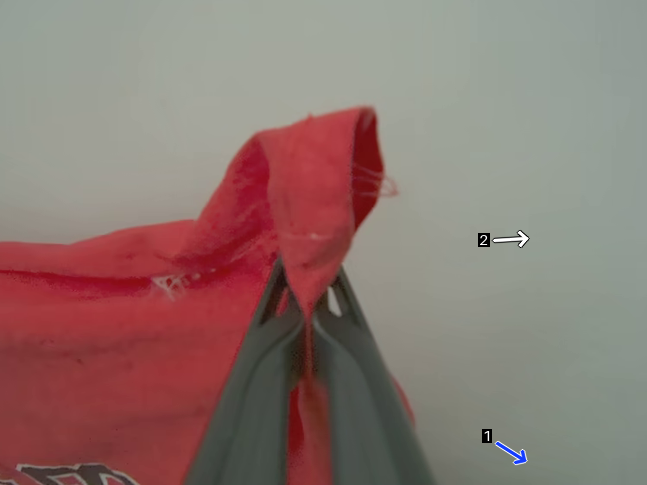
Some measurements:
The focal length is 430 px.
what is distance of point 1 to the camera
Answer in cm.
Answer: 33.7 centimeters
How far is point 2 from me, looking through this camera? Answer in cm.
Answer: 24.5 centimeters
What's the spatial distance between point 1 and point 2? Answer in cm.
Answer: 20.1 centimeters
